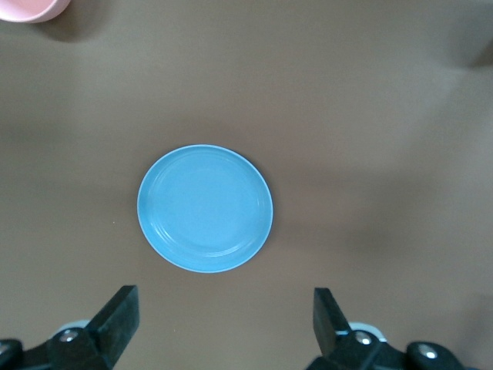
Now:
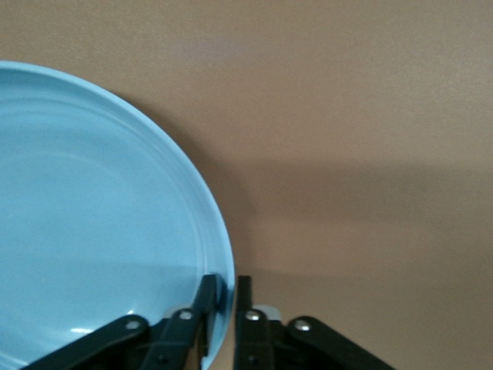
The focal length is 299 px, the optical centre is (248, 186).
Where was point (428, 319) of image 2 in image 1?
[344, 238]
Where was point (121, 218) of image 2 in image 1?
[232, 194]
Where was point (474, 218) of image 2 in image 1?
[361, 199]
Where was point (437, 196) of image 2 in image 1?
[347, 190]
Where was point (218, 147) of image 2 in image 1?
[269, 170]
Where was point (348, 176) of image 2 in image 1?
[315, 182]
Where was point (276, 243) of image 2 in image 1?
[288, 206]
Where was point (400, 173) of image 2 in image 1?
[333, 182]
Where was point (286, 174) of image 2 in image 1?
[293, 181]
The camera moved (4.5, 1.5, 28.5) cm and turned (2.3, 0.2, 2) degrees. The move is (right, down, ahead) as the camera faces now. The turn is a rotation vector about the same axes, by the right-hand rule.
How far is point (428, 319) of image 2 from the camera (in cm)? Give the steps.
Same point in image 1: (344, 238)
Lens distortion: small
With the camera's turn undone = (344, 238) rotated by (-2.3, -0.2, -2) degrees = (346, 247)
Disparity in x = 346 - 428 = -82 px
Pixels from centre = 346 - 248 = 98 px
Depth = (focal length × move right - pixels from centre × move ahead) / disparity = (299 × 4.5 - 98 × 28.5) / (-82) = (1345.5 - 2793) / (-82) = -1447.5 / (-82) = 17.7 cm
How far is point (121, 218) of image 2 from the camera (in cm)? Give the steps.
Same point in image 1: (232, 194)
Lens distortion: small
With the camera's turn undone = (232, 194) rotated by (-2.3, -0.2, -2) degrees = (231, 207)
Disparity in x = 231 - 121 = 110 px
Pixels from centre = 231 - 248 = -17 px
Depth = (focal length × move right - pixels from centre × move ahead) / disparity = (299 × 4.5 - (-17) × 28.5) / 110 = (1345.5 - (-484.5)) / 110 = 1830 / 110 = 16.6 cm
